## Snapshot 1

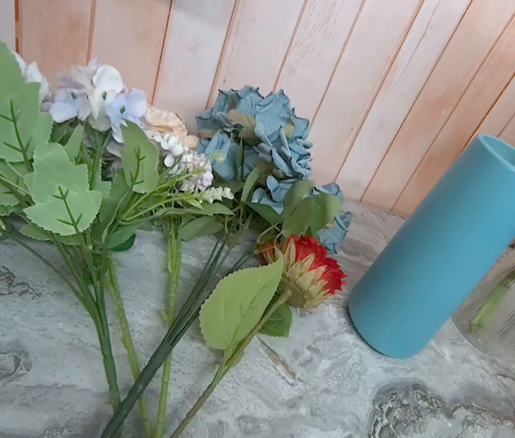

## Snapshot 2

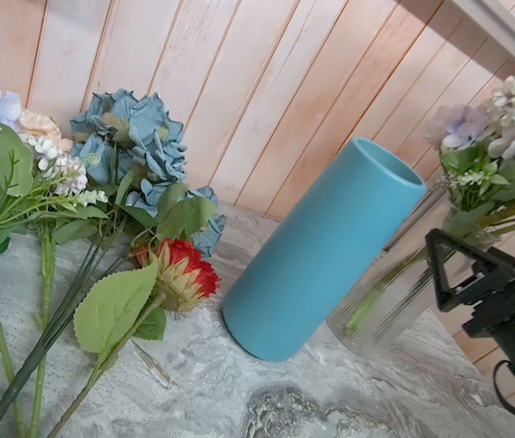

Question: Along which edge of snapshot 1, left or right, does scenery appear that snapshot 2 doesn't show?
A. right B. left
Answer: B.

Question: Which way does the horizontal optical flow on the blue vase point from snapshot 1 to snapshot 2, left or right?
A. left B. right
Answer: A.

